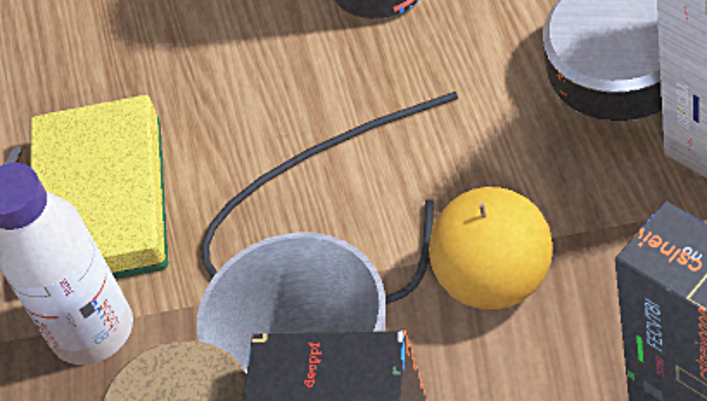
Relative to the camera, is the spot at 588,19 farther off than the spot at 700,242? yes
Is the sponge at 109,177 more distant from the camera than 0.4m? yes
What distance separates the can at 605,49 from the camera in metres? ~0.936m
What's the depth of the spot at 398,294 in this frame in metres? ~0.905m
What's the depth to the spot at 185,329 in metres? ~0.922m
